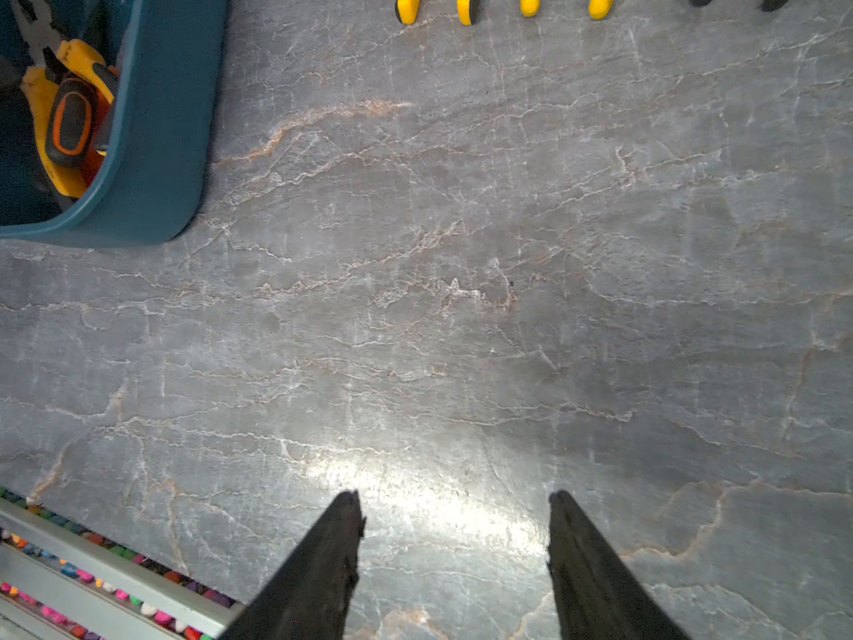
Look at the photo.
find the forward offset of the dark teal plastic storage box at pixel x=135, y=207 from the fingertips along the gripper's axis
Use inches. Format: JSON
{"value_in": 6.0}
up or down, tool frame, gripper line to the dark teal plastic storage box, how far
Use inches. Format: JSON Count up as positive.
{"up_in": 1.7}
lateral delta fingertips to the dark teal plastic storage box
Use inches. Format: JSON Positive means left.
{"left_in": 7.4}
